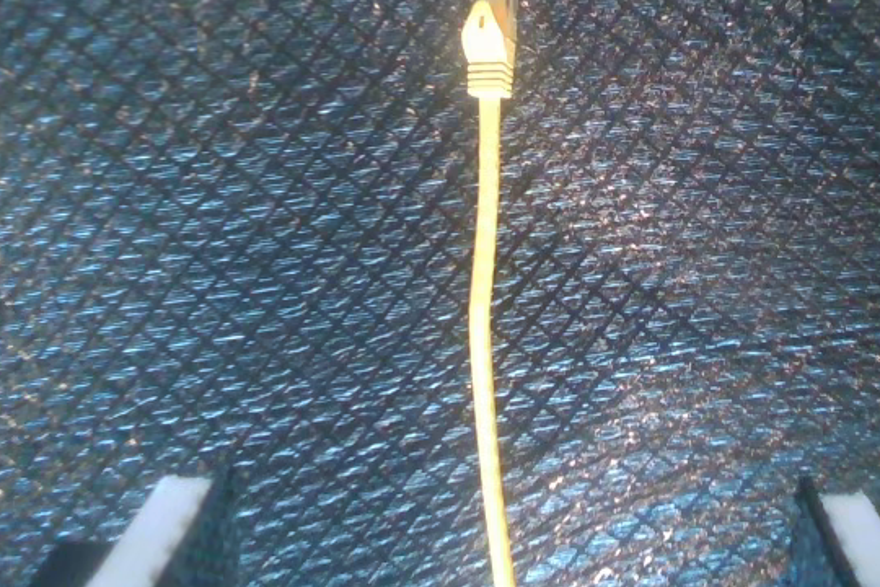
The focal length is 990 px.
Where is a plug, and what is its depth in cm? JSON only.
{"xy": [489, 30], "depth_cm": 27.6}
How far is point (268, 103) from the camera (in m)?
0.290
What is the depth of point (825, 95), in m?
0.295
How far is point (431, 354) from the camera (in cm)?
29.4
